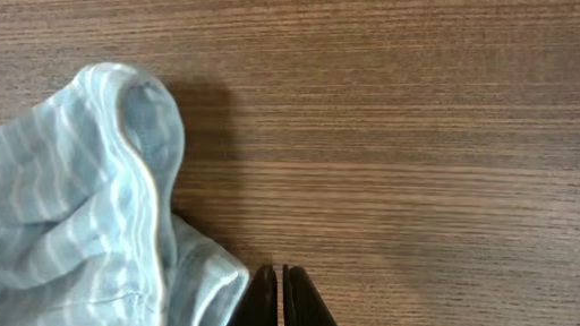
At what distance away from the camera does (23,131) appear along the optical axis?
154 mm

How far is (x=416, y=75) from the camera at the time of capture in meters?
0.152

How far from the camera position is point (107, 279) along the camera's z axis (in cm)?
15.3

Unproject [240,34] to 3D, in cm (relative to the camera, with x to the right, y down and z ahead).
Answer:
(-2.1, -5.6, 15.8)

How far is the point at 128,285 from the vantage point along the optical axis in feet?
0.495

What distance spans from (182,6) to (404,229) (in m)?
0.136

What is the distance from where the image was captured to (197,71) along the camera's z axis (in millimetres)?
160

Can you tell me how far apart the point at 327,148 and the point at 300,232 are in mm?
38

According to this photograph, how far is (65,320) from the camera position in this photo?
0.510 ft

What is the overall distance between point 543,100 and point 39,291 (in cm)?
22.7

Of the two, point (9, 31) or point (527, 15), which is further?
point (9, 31)

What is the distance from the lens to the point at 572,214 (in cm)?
14.8

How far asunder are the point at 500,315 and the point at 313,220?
85 mm

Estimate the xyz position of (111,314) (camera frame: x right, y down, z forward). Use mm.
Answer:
(-74, 62, 153)

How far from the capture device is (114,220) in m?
0.151

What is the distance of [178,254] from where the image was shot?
147 mm

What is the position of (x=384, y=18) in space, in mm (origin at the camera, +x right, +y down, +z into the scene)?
(40, -61, 152)

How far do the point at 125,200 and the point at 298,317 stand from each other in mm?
107

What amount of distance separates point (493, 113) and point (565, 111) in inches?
1.11
